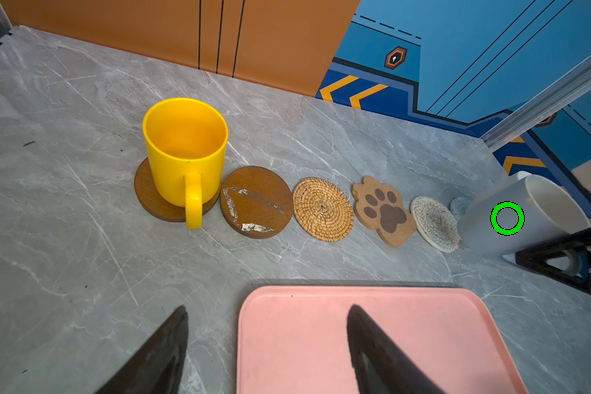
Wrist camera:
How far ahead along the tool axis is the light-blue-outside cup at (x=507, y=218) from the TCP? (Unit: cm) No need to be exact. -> Around 18 centimeters forward.
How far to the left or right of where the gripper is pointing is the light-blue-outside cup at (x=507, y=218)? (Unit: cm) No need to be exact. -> Estimate: 32 centimeters to the right.
